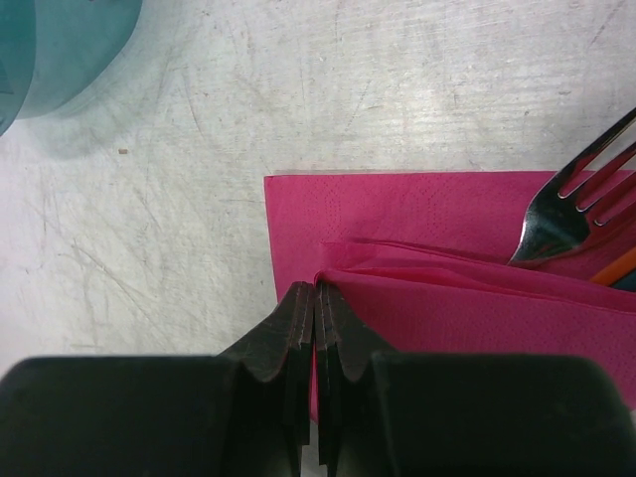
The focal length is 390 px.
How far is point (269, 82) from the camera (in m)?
0.189
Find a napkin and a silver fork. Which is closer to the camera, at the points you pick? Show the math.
Napkin: at (415, 247), depth: about 15.8 cm
Silver fork: at (559, 228), depth: about 13.0 cm
Compare the depths: 13.0 < 15.8
Closer to the camera: silver fork
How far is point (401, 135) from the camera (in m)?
0.159
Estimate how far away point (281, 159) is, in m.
0.195
